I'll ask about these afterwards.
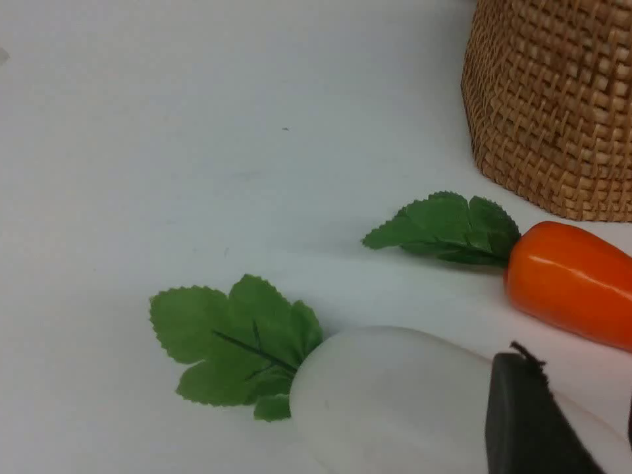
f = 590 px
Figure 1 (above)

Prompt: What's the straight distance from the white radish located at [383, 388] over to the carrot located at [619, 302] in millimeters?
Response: ~105 millimeters

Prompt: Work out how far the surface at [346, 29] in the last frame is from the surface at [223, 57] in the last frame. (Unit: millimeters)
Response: ~103 millimeters

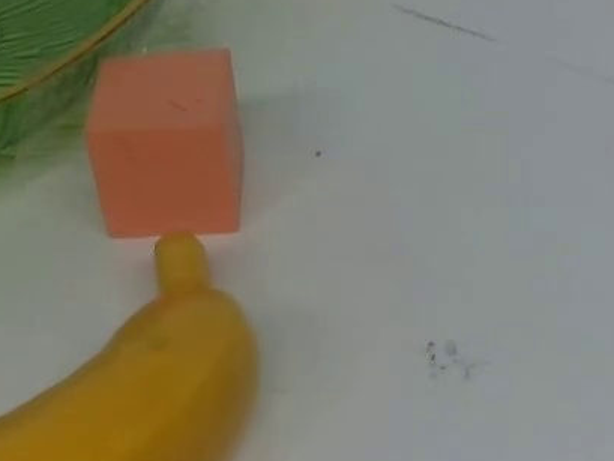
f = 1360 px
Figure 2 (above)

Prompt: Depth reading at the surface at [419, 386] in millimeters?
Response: ~314 millimeters

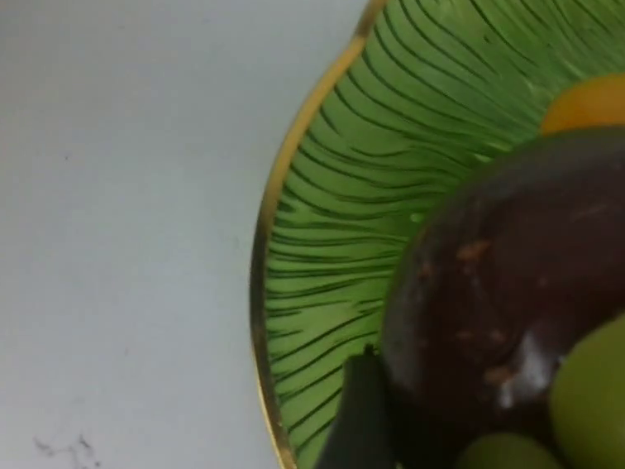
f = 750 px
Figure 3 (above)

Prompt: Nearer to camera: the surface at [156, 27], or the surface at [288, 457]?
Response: the surface at [288, 457]

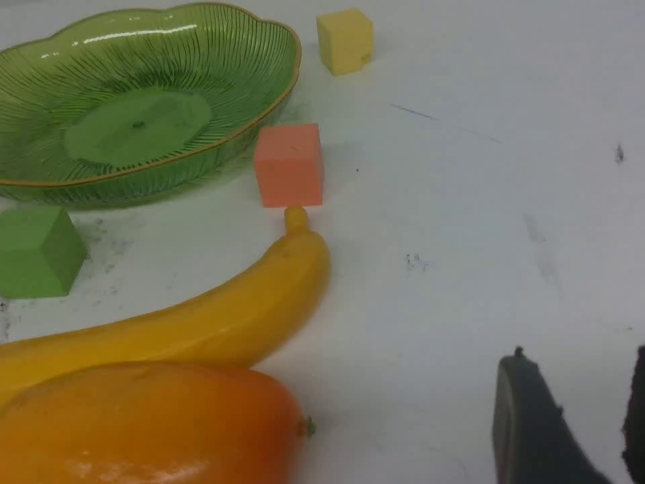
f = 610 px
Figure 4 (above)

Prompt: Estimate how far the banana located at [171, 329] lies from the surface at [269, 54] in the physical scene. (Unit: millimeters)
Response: ~271 millimeters

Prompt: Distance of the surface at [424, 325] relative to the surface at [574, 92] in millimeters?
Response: ~248 millimeters

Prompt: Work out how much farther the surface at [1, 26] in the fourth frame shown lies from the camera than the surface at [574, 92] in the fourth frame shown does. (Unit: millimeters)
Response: ~206 millimeters

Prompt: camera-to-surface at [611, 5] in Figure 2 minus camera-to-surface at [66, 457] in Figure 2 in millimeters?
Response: ~185 millimeters

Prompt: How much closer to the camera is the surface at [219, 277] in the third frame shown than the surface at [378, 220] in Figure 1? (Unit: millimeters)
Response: 116 millimeters

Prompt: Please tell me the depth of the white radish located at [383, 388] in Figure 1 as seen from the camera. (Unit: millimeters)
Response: ~228 millimeters

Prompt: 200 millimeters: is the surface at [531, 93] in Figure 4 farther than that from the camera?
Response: yes

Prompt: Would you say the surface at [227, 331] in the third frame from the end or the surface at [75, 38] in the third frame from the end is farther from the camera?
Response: the surface at [75, 38] in the third frame from the end

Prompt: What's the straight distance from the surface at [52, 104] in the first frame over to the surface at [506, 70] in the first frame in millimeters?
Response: ~274 millimeters

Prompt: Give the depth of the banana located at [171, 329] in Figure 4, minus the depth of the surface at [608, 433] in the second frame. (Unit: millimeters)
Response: -41 millimeters

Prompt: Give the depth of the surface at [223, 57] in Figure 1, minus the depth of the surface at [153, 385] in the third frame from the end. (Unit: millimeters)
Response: 160 millimeters

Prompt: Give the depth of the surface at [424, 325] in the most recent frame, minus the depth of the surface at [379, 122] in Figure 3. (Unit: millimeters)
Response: 111 millimeters

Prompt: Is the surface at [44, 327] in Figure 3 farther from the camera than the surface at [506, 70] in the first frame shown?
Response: no

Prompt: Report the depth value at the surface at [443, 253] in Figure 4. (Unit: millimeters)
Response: ~324 millimeters

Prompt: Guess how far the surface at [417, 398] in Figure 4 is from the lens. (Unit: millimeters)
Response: ~259 millimeters

